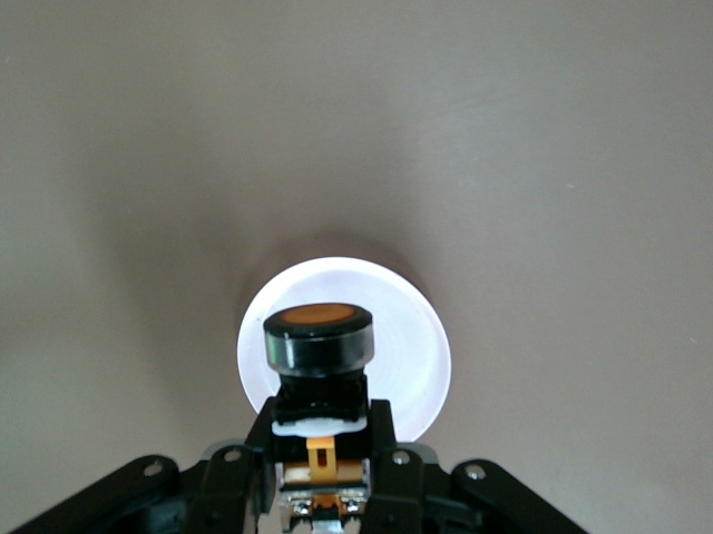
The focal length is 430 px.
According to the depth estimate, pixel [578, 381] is 361mm from the camera.
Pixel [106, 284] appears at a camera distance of 408mm.
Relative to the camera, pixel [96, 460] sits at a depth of 448mm.
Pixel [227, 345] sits 401mm from the camera.
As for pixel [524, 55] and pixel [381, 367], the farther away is pixel [381, 367].
